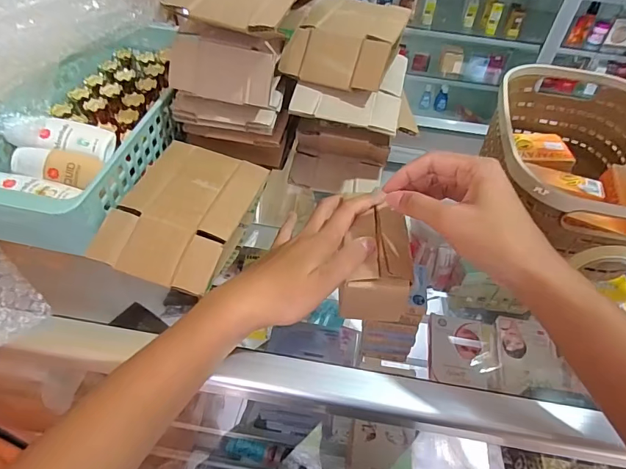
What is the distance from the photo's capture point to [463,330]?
0.56 m

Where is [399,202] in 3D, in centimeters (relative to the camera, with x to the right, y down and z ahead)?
(6.3, -2.3, 30.1)

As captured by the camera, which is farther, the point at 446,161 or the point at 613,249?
the point at 613,249

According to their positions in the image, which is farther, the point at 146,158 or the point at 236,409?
the point at 236,409

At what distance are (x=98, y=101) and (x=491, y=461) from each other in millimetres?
1336

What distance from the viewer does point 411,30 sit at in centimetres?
166.7

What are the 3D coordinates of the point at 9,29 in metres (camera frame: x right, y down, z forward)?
(-0.299, -0.202, 0.422)

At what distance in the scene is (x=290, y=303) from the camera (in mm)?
299

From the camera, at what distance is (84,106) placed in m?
0.43

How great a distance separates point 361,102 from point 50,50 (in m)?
0.31

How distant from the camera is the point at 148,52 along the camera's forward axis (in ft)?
1.69

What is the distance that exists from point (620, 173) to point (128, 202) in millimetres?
463

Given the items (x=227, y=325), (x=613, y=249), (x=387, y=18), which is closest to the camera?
(x=227, y=325)

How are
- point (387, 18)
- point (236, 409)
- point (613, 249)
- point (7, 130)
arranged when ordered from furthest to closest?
point (236, 409) → point (387, 18) → point (7, 130) → point (613, 249)

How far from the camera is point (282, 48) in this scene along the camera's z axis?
15.90 inches

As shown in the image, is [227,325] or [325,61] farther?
[325,61]

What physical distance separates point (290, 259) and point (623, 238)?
0.27m

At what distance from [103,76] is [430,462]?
122.8cm

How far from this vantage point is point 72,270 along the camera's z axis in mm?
477

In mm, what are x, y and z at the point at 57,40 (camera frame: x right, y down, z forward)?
(-254, -193, 424)

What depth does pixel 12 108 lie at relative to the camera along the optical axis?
0.37m

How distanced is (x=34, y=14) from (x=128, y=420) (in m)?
0.42

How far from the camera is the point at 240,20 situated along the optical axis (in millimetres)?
346
